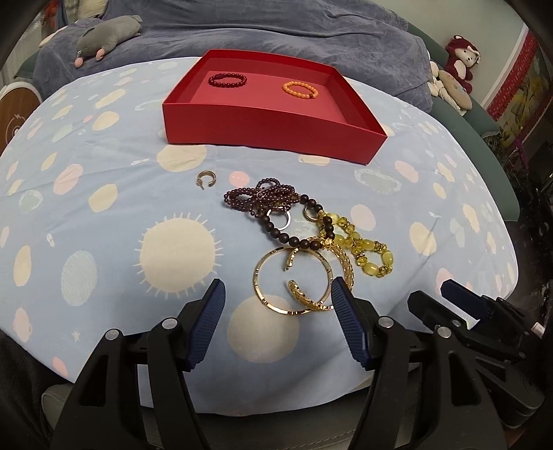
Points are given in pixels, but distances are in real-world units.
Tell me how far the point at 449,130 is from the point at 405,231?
1153 millimetres

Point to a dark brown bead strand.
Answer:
(286, 235)

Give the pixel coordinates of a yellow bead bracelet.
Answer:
(363, 245)

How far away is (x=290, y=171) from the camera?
0.693 feet

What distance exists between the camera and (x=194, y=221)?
163 millimetres

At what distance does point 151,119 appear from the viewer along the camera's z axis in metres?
0.216

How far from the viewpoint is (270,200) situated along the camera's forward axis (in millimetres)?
173

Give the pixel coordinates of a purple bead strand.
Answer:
(259,195)

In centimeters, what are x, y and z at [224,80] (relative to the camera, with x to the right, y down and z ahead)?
(-9.1, -25.0, 29.9)

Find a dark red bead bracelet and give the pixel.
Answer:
(227,80)

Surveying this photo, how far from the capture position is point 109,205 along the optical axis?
0.493ft

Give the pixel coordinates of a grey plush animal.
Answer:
(106, 36)

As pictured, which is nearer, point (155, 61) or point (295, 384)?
point (295, 384)

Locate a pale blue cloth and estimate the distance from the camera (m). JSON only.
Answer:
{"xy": [103, 215], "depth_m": 0.145}

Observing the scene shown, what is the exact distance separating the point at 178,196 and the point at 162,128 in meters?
0.112

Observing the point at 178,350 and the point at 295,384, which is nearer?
the point at 178,350

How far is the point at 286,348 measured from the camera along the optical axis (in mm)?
129

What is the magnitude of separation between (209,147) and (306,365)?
0.217 m

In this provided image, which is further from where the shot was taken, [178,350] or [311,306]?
[311,306]

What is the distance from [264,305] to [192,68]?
0.298 meters

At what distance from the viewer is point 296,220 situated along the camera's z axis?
184 mm

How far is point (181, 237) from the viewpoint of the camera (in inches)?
6.05

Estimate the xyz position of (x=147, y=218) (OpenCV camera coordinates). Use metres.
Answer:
(-0.109, -0.005, 0.154)
